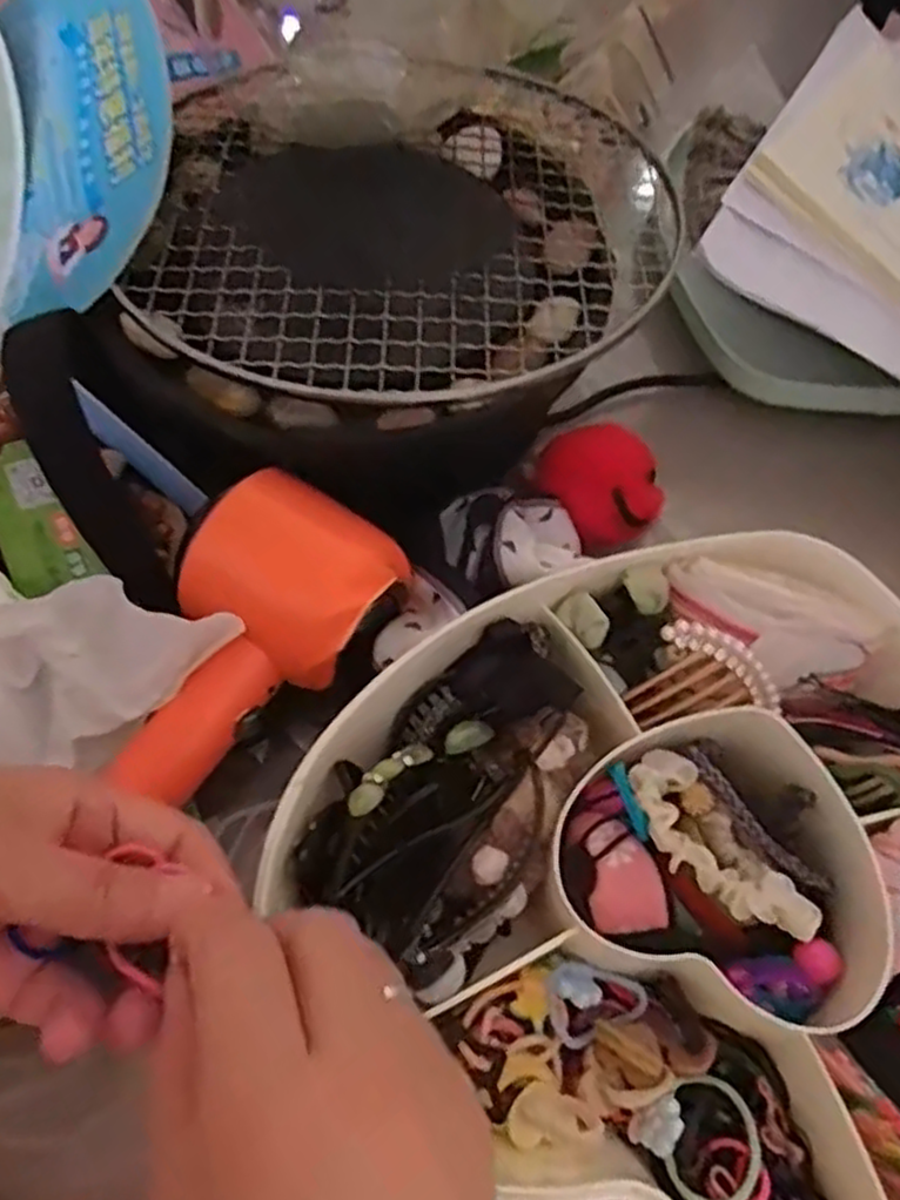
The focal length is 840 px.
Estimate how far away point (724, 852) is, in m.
0.281
